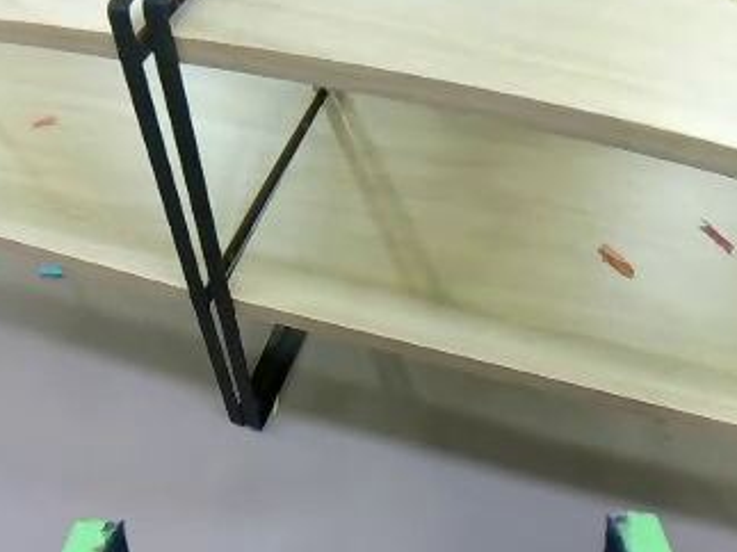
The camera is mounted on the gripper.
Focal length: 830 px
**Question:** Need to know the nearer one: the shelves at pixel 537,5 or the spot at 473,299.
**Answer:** The shelves at pixel 537,5.

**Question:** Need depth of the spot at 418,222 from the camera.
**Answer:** 504mm.

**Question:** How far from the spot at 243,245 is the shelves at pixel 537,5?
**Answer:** 236mm.

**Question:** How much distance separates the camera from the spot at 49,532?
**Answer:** 545mm.

